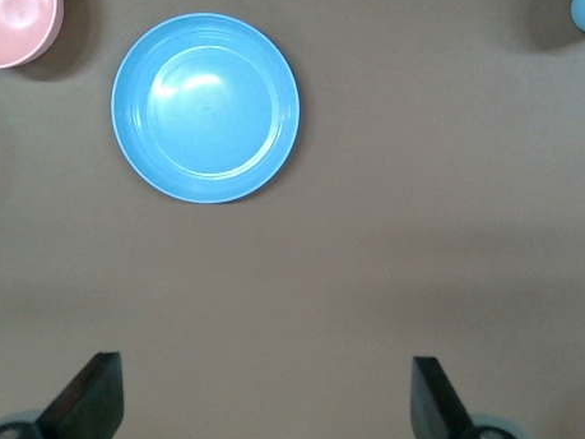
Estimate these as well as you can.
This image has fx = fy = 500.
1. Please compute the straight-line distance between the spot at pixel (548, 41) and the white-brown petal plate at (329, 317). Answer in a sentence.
I can't find the white-brown petal plate in this picture.
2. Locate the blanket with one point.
The camera can't see the blanket from here.
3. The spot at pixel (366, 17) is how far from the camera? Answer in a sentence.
The z-distance from the camera to the spot at pixel (366, 17) is 51.9cm.
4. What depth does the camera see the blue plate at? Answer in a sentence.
The camera sees the blue plate at a depth of 53.6cm.
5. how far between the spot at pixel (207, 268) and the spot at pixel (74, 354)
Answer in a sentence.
The direct distance between the spot at pixel (207, 268) and the spot at pixel (74, 354) works out to 19.1cm.
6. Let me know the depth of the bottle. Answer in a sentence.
There isn't a bottle in this view.
